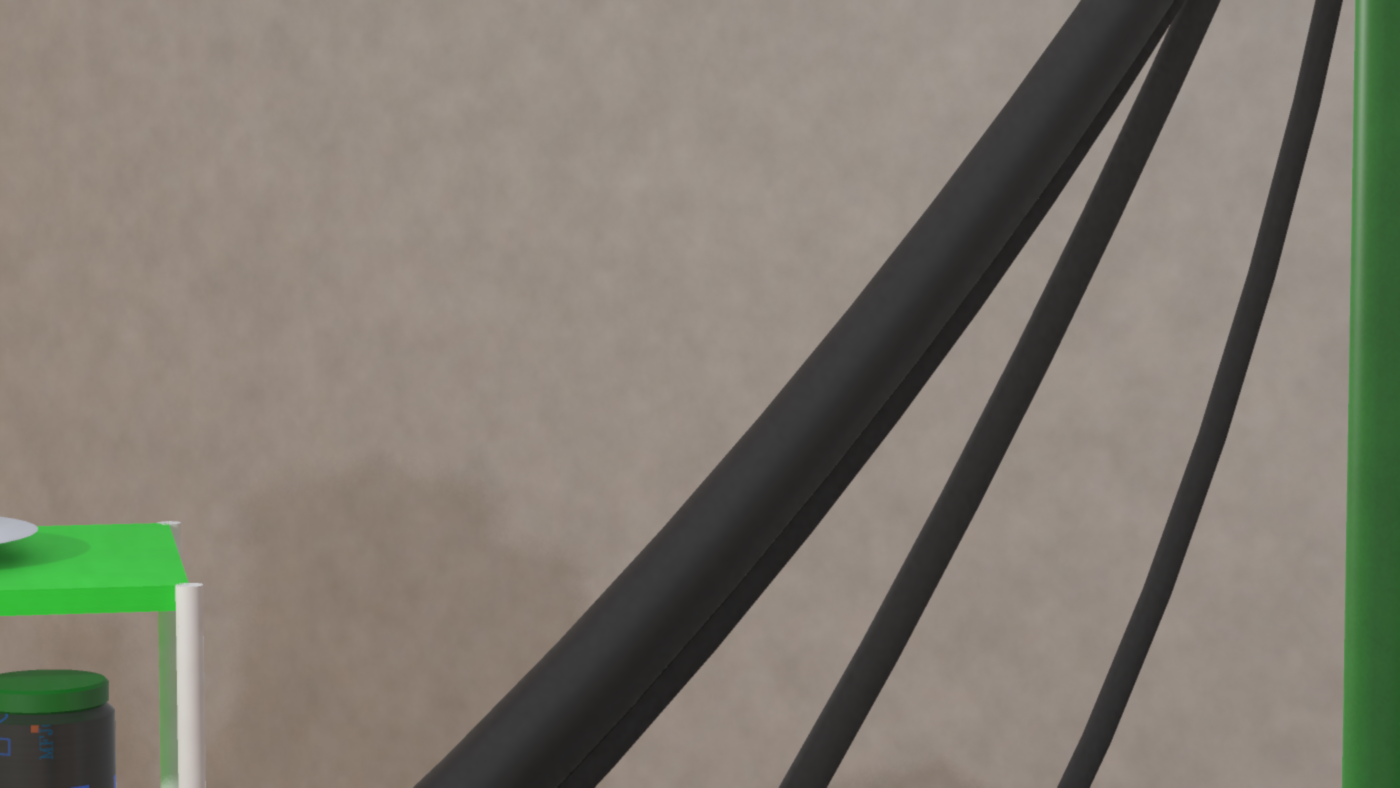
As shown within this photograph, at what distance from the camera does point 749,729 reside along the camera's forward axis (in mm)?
3755

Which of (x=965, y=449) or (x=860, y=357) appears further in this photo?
(x=965, y=449)

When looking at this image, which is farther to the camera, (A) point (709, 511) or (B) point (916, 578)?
(B) point (916, 578)

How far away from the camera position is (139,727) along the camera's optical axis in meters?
4.26

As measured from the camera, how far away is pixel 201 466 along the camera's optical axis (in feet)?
13.68

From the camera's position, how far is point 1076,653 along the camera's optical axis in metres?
3.52

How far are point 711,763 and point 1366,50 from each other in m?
3.20

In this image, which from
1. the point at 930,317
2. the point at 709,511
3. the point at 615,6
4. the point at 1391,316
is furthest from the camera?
the point at 615,6

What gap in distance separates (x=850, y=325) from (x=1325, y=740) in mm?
2985

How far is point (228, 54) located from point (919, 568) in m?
3.68

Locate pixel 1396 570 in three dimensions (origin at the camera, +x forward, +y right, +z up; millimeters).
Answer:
(631, 126, -32)

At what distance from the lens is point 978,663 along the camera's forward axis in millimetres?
3589

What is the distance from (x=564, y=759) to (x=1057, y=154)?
14.1cm

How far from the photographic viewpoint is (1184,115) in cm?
341.1

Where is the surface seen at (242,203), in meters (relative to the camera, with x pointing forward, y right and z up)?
(4.100, -0.538, 0.224)

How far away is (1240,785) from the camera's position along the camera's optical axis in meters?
3.43

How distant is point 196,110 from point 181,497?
0.47 metres

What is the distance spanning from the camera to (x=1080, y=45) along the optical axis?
1.702 ft

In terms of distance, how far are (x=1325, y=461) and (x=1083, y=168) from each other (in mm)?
383

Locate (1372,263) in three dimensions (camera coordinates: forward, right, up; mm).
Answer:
(628, 121, 23)

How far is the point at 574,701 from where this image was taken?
1.356 feet

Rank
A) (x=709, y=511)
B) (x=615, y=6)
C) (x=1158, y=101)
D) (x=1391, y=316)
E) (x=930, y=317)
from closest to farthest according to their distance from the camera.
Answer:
(x=709, y=511)
(x=930, y=317)
(x=1158, y=101)
(x=1391, y=316)
(x=615, y=6)
